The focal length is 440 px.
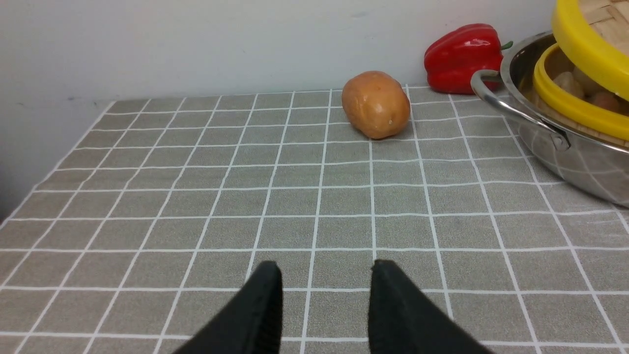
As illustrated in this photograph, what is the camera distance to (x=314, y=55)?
1.787 feet

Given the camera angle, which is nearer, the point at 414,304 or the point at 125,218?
the point at 414,304

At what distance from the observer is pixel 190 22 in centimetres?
52.3

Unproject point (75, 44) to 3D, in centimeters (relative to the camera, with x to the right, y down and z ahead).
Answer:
(-29.2, -16.7, 54.2)

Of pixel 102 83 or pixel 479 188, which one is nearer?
pixel 479 188

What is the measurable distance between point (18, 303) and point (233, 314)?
0.977 feet

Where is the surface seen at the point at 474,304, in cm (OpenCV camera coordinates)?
(10.0, 7.7, 28.2)

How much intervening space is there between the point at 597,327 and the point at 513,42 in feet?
1.23

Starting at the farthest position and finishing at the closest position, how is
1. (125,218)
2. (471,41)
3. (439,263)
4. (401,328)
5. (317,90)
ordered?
(317,90)
(471,41)
(125,218)
(439,263)
(401,328)

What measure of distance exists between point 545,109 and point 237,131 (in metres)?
0.30

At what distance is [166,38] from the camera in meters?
0.54

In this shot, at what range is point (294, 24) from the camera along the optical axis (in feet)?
1.71

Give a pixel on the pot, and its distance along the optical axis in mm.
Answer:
(565,157), 340 mm

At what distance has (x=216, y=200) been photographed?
38.7 cm

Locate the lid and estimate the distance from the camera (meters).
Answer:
(585,44), 0.322 meters

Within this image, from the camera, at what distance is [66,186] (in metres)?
0.42

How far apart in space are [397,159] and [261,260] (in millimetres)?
171

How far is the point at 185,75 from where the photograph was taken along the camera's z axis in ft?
1.85

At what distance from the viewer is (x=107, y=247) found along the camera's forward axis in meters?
0.35
